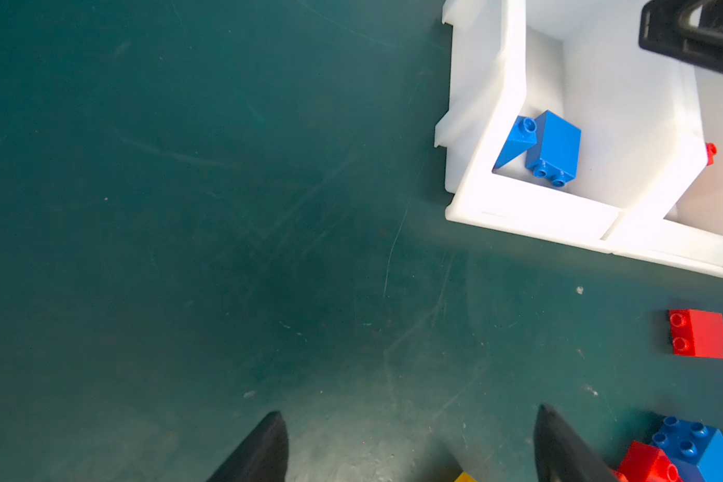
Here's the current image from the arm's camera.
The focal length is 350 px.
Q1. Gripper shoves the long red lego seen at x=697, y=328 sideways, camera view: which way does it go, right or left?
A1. right

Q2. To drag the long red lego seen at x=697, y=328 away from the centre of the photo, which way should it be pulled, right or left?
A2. right

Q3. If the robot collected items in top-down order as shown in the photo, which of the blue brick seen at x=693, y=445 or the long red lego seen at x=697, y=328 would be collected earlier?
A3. the long red lego

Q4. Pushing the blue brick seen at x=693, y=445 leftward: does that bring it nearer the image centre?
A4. yes

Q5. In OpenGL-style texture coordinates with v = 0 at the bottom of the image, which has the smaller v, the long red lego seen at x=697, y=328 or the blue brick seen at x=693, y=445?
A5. the blue brick

